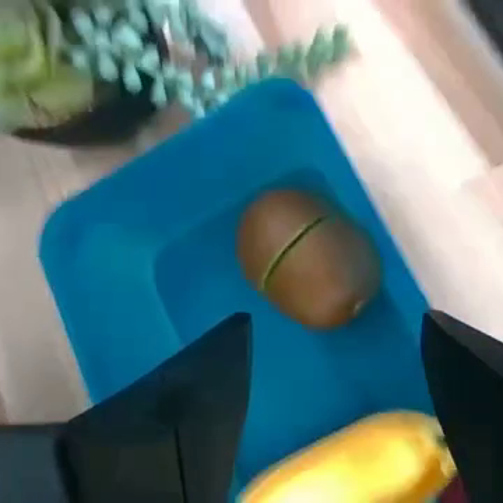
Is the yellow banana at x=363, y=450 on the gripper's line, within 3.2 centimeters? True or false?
false

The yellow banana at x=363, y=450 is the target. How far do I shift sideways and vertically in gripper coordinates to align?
right: 1.3 centimeters, then down: 7.4 centimeters

